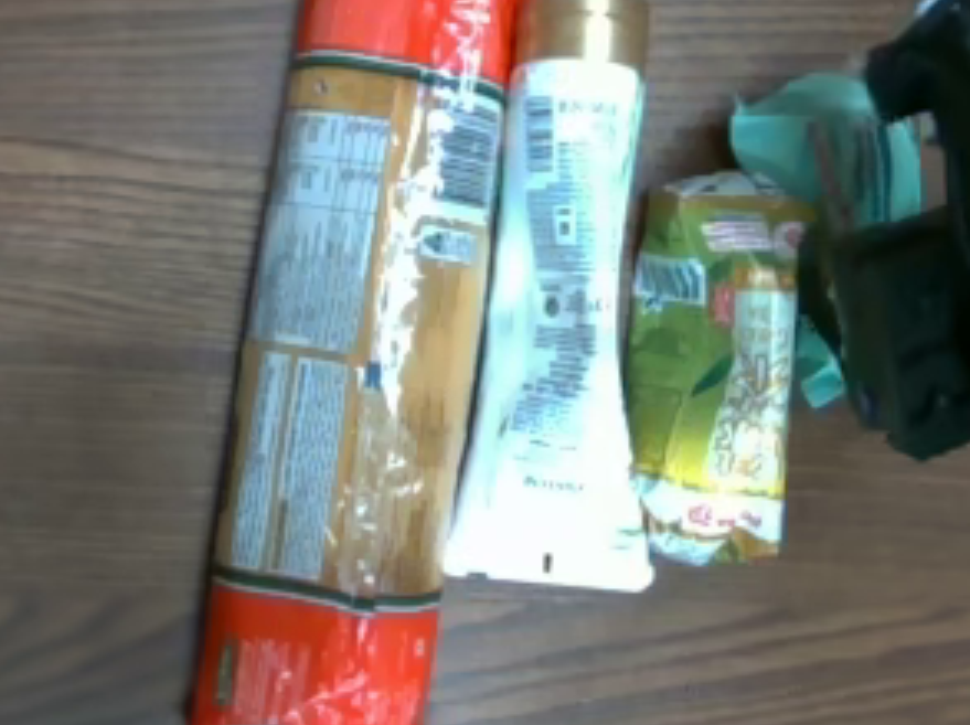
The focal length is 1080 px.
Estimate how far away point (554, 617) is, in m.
0.417
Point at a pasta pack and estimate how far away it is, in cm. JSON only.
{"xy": [355, 342], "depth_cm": 36.3}
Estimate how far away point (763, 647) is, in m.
0.433
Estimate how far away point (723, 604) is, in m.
0.429
